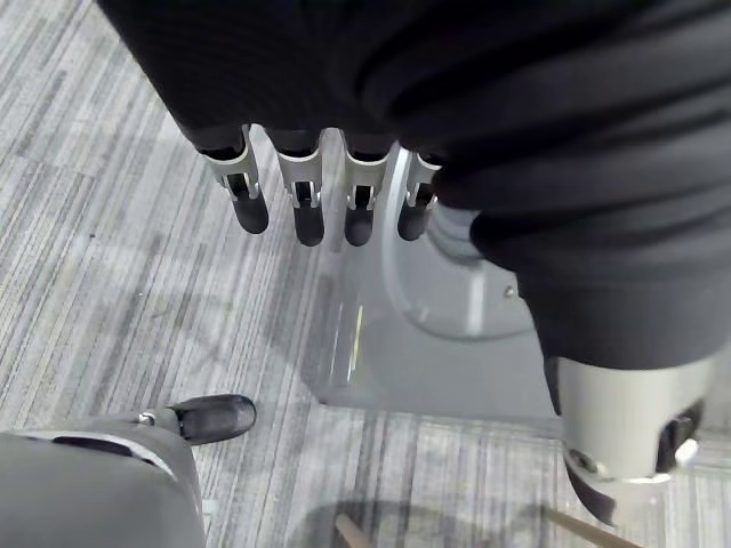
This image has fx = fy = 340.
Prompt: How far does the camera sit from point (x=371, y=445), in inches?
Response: 23.6in

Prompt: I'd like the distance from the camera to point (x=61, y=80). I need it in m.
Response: 0.602m

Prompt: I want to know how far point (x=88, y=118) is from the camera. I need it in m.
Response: 0.599m

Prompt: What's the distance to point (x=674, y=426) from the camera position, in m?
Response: 0.088m

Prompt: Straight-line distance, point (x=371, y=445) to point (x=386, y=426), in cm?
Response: 4.1cm

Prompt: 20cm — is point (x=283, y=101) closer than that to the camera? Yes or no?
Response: Yes

